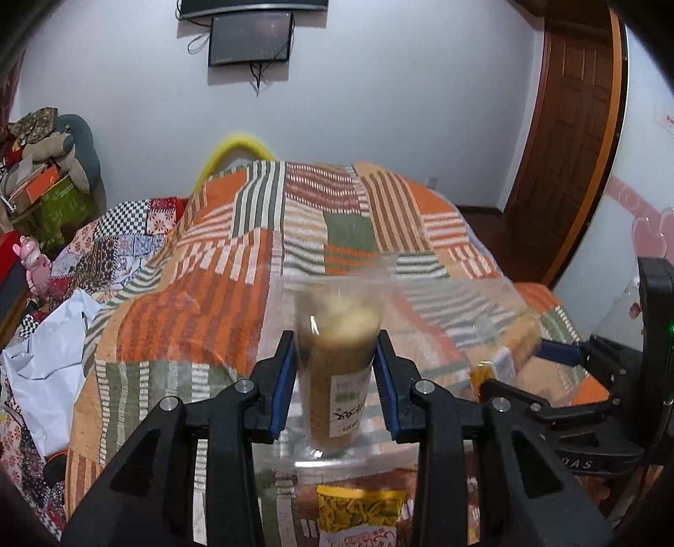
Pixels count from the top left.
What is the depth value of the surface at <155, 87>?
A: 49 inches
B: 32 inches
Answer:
B: 32 inches
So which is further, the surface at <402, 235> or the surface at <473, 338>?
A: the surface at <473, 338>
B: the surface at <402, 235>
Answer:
B: the surface at <402, 235>
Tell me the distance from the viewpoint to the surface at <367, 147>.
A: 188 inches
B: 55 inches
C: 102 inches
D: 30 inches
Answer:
B: 55 inches
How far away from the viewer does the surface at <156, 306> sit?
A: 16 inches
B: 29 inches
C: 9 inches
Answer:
C: 9 inches
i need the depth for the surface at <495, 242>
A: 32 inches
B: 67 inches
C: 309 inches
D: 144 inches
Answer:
B: 67 inches
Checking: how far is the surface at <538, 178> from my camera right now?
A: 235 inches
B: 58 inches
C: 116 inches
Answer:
B: 58 inches
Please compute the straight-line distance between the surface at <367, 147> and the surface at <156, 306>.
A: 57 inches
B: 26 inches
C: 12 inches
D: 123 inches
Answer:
A: 57 inches
